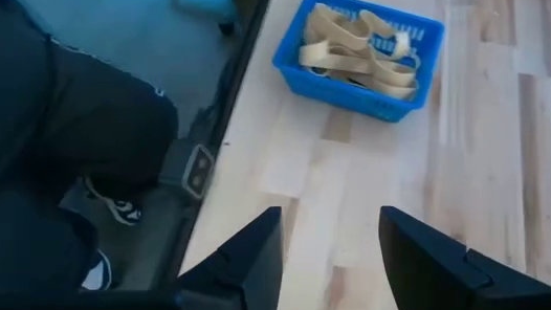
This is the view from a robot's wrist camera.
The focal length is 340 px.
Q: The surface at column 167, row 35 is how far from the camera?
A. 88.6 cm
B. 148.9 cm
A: B
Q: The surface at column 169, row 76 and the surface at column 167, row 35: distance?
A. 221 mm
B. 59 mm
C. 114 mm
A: A
